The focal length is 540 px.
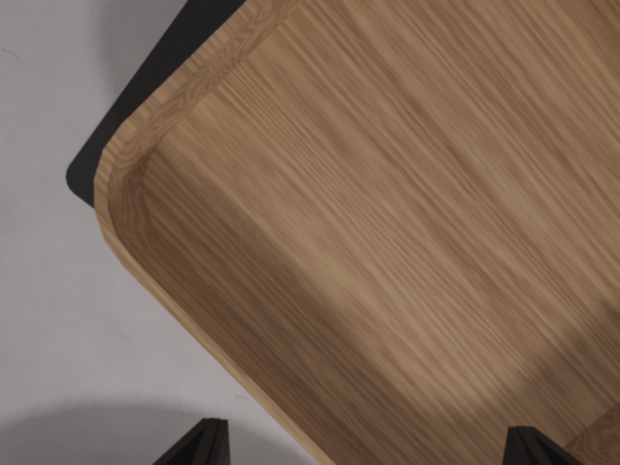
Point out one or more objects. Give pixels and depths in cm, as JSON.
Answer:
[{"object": "tray", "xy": [391, 220], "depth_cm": 21.6}]

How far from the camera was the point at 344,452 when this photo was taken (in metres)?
0.205

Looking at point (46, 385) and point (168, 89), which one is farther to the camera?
point (46, 385)

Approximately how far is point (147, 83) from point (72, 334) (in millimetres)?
110

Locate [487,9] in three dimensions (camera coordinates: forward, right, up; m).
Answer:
(0.203, 0.067, 0.084)

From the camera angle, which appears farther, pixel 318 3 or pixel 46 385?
pixel 46 385

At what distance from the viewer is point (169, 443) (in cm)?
23.5

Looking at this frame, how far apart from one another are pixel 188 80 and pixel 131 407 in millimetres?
144

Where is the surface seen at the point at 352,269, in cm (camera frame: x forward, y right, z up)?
(21.9, 1.7, -1.5)

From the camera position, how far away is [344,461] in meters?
0.198

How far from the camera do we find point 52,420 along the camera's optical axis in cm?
23.3

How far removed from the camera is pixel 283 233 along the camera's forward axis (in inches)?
8.53

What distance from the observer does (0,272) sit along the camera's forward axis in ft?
0.732

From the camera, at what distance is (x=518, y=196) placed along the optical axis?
214mm

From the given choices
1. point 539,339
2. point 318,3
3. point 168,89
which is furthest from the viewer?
point 539,339

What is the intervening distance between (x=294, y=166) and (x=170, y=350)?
0.095 meters

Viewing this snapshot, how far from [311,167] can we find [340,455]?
110 mm

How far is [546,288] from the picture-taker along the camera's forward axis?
0.220m
